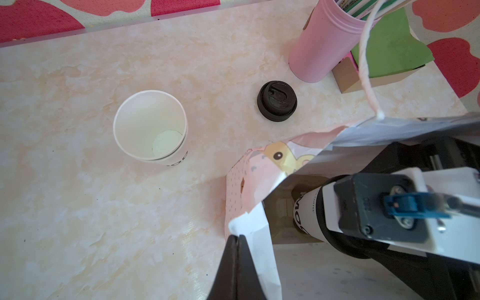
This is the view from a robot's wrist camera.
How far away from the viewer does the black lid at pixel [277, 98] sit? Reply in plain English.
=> The black lid at pixel [277, 98] lies at roughly 366 millimeters from the camera.
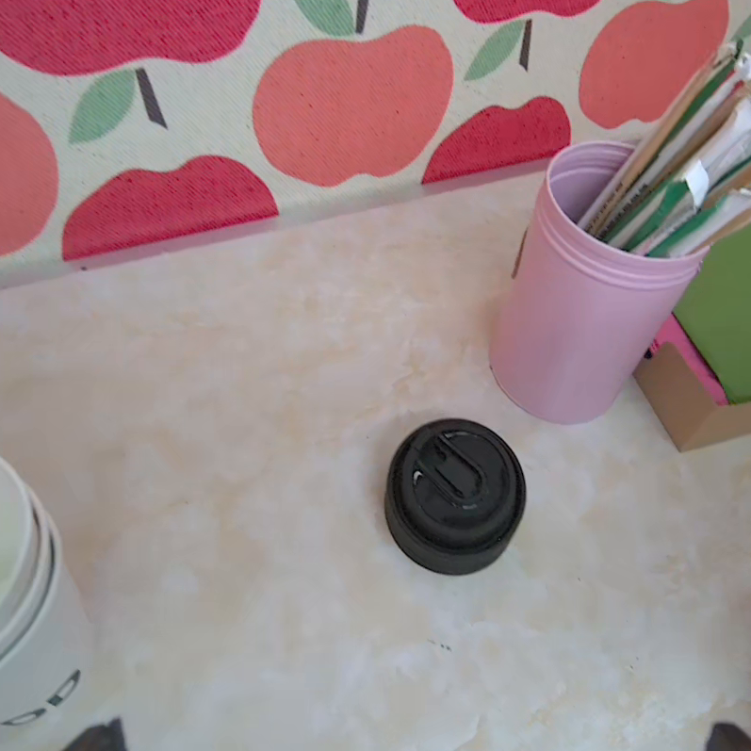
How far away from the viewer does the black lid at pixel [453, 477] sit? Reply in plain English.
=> The black lid at pixel [453, 477] lies at roughly 394 millimeters from the camera.
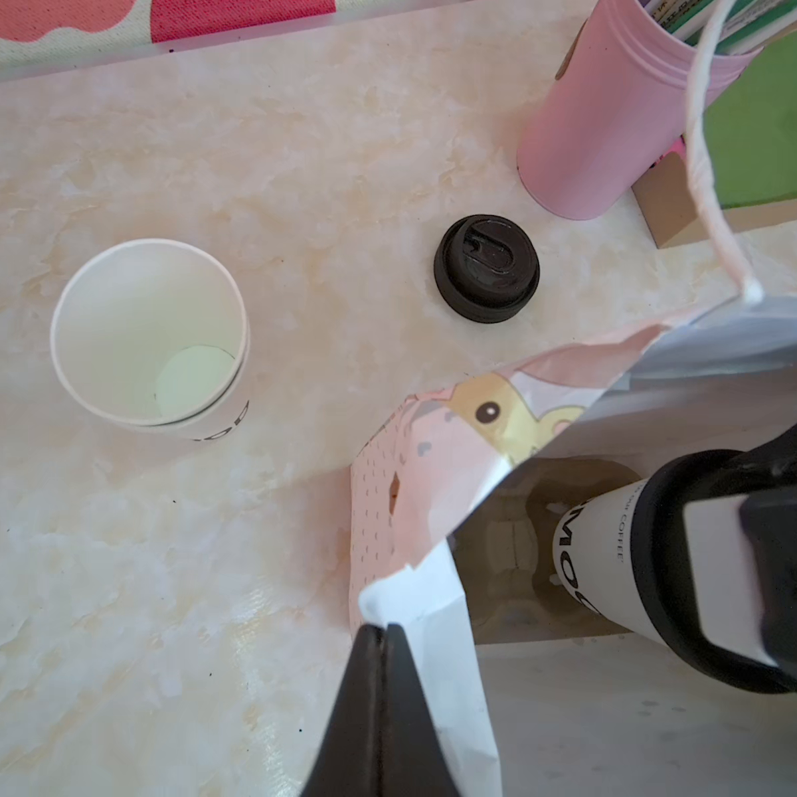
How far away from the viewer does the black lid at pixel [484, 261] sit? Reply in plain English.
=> The black lid at pixel [484, 261] lies at roughly 366 millimeters from the camera.
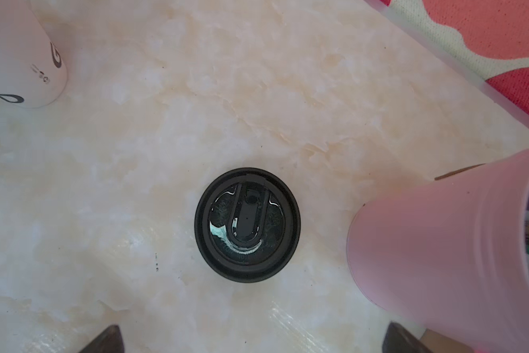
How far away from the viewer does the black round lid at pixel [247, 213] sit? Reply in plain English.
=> The black round lid at pixel [247, 213] lies at roughly 223 millimeters from the camera.
